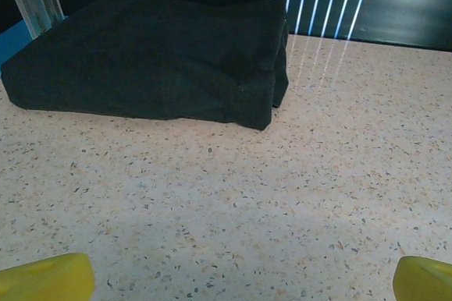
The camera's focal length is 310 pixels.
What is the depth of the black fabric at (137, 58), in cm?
27.2
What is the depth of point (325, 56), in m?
0.38
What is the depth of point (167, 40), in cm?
29.1
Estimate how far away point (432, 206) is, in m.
0.22
